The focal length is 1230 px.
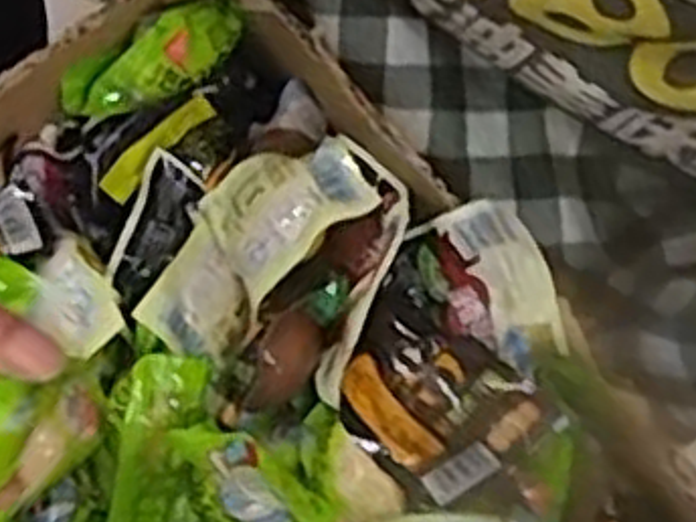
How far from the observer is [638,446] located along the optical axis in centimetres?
46.3

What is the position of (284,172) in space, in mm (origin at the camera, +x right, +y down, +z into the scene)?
(-25, -34, 482)

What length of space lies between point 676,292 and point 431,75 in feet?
0.442

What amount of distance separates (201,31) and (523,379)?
0.616 ft

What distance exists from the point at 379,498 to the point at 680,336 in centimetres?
12.6

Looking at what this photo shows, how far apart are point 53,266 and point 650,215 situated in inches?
9.17

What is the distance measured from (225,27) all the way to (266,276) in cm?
11.0

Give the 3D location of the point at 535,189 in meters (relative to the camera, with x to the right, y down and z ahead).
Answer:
(0.076, -0.029, 0.519)

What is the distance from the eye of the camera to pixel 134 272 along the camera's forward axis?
0.500m

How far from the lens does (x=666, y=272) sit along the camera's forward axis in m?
0.525

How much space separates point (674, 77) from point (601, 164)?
0.075 metres

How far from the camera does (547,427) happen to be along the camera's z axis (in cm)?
46.7

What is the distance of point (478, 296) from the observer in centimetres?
47.3

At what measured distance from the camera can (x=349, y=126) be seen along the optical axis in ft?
1.668

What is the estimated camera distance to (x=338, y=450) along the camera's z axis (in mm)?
473

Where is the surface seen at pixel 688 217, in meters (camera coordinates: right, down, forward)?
(0.128, -0.016, 0.487)

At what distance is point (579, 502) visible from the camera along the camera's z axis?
0.469m

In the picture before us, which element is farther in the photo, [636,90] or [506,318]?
[506,318]

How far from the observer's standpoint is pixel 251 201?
48.3cm
